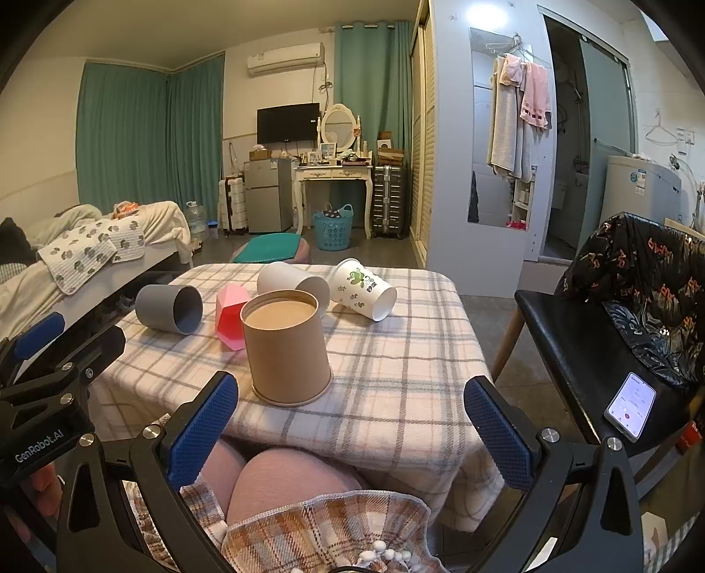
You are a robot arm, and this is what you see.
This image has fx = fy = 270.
(1) Compared with the surface at (384, 101), is the surface at (192, 145) closer to the camera? Reply YES or NO.
Solution: NO
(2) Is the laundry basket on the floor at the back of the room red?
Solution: No, it's blue.
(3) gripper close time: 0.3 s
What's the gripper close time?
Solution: The gripper close time is 0.3 s.
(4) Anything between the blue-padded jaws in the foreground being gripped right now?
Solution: No, nothing gripped.
(5) Does the white cup at (291, 282) fall at a range of less than 7 inches from the camera? Reply YES or NO.
Solution: NO
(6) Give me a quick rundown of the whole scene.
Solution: A lived-in room with a bed on the left, a dressing table, TV and small fridge at the back, and a doorway on the right. In front is a table with a plaid cloth holding several cups and a brown cylindrical container. Gripper jaws with blue pads show at the bottom, and a dark chair with a phone on it is to the right.
